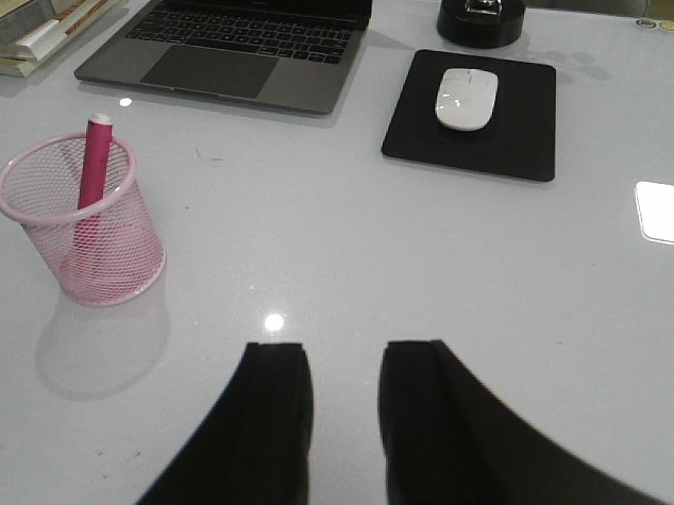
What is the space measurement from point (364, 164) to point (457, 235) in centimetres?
12.1

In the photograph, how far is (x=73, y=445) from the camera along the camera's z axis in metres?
0.334

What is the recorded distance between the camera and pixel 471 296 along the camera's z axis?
0.406 m

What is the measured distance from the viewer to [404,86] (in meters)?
0.589

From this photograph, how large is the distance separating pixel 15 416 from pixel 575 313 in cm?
39.7

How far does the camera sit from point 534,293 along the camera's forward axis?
1.335ft

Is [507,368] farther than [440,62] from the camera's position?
No

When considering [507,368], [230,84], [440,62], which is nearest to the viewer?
[507,368]

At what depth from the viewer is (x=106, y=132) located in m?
0.361

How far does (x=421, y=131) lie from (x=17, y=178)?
36.1 cm

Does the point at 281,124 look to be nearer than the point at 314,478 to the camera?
No

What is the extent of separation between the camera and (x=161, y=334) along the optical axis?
38.6cm

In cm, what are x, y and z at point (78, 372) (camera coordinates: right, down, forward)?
(-17.9, 8.3, 36.7)

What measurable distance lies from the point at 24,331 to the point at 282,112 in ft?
1.056

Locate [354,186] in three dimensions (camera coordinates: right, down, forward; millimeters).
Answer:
(16, -62, 487)

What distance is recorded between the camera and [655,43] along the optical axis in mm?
649

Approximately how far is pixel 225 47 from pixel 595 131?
16.88 inches

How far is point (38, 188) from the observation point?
37.9cm

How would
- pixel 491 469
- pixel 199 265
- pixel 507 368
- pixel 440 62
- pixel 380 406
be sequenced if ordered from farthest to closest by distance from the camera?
pixel 440 62, pixel 199 265, pixel 507 368, pixel 380 406, pixel 491 469

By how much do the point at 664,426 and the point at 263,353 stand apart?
33.9cm

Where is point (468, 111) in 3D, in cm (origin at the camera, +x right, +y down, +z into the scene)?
(13.3, -14.3, 52.9)

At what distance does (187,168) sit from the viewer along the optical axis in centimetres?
50.5

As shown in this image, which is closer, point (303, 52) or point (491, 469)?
point (491, 469)
